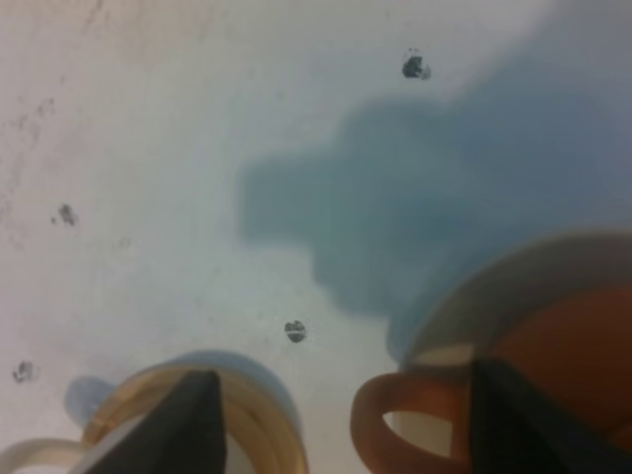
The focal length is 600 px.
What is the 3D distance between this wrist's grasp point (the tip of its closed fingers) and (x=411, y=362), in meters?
0.07

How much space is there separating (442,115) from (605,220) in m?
0.05

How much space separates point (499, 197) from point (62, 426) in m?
0.15

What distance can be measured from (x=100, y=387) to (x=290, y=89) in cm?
11.1

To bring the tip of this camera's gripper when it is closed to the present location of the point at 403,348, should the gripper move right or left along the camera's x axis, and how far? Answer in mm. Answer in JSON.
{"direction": "right", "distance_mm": 23}

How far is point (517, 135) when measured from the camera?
0.553ft

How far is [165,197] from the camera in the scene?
18.2 cm

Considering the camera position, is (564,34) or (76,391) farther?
(76,391)

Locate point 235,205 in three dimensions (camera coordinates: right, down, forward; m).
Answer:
(-0.025, -0.010, 0.180)

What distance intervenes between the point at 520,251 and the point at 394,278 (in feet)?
0.12

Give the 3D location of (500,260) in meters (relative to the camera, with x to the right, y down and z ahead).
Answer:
(0.052, 0.006, 0.173)

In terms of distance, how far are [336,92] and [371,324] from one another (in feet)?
0.23

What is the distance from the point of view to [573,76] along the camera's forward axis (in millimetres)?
165

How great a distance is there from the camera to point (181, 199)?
182 mm

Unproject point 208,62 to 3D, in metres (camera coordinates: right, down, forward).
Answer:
(-0.032, -0.051, 0.176)

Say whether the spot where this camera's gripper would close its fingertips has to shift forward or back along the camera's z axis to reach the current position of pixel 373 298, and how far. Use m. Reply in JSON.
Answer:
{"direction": "forward", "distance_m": 0.059}

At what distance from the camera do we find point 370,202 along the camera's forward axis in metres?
0.17

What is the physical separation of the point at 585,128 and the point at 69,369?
6.71 inches

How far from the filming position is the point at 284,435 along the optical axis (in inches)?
7.26

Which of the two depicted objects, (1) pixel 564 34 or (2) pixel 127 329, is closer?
(1) pixel 564 34

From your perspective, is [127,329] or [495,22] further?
[127,329]

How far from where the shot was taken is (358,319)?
18.0cm

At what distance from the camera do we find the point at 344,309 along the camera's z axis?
18.0 cm

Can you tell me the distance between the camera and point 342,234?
0.582 feet

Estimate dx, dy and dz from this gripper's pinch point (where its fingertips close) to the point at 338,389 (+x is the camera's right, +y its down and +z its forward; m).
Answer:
(0.004, 0.016, 0.063)
